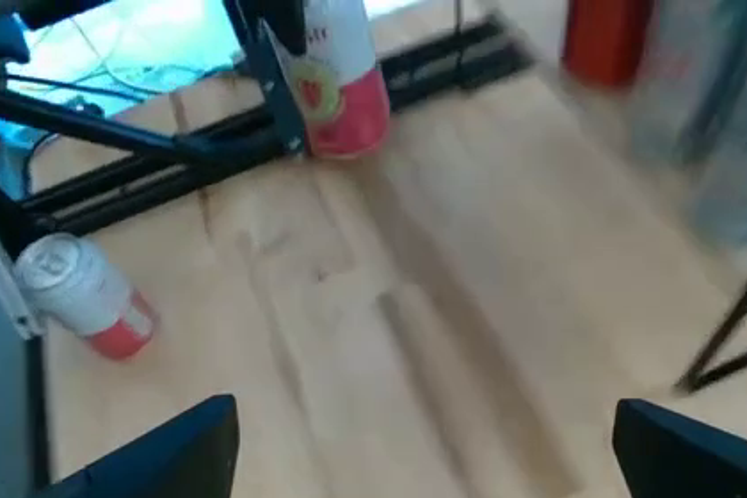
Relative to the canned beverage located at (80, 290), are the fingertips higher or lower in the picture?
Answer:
lower
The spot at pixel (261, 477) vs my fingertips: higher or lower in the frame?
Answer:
lower
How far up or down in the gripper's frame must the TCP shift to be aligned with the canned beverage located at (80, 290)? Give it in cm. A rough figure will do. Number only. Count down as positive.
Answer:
8
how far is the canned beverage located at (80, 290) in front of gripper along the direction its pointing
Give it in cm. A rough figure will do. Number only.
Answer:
34
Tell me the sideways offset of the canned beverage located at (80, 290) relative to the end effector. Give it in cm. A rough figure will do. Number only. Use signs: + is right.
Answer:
-26
